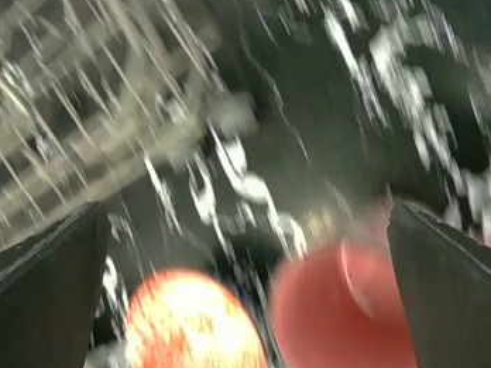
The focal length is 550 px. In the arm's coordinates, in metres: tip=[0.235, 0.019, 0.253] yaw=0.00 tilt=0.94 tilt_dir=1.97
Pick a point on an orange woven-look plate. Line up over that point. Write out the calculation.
Orange woven-look plate: at (196, 351)
Where the gripper would land: (425, 160)
Offset right in the picture: about -0.142 m
Offset up in the picture: about -0.132 m
Picture right, in the arm's axes = (cos(yaw), sin(yaw)) = (cos(0.00), sin(0.00)) = (1.000, 0.000)
Picture up, in the arm's axes = (-sin(yaw), cos(yaw)) = (0.000, 1.000)
Move = offset right * picture right + offset up * picture up = -0.142 * (1.000, 0.000) + (-0.132) * (0.000, 1.000) = (-0.142, -0.132) m
Goal = tip + move = (0.235, 0.019) + (-0.142, -0.132) = (0.093, -0.113) m
Length of the move = sqrt((-0.142)^2 + (-0.132)^2) = 0.194 m
Already lined up (within 0.02 m)? 0.194 >= 0.02, so no
